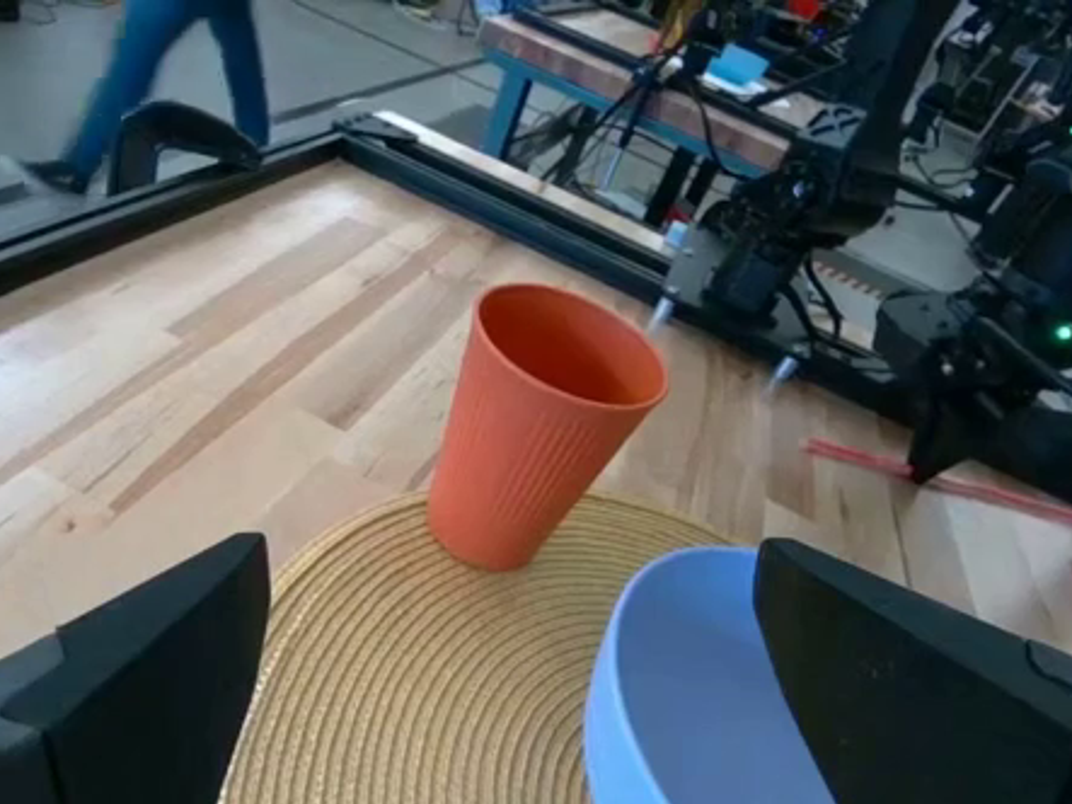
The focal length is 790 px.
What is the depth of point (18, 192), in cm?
227.7
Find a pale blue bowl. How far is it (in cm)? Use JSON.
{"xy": [710, 797], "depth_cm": 30.0}
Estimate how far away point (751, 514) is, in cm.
47.1
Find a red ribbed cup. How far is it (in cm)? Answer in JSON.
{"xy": [538, 323], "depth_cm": 35.0}
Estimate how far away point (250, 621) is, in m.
0.098
